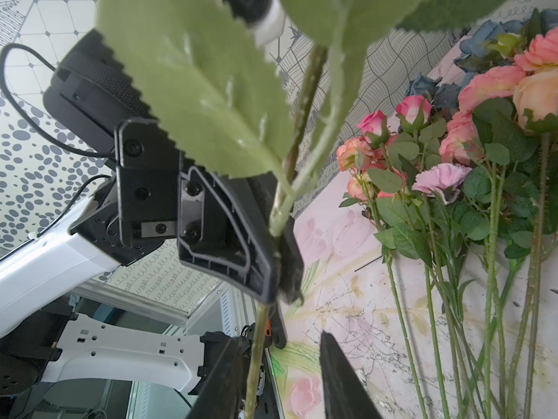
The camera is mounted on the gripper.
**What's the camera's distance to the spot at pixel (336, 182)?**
23.9 inches

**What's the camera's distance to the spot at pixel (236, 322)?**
25.0 inches

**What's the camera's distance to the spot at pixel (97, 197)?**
9.2 inches

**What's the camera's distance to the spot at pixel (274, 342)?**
20.0 inches

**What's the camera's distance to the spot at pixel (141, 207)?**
5.3 inches

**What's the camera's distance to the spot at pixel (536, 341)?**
10.8 inches

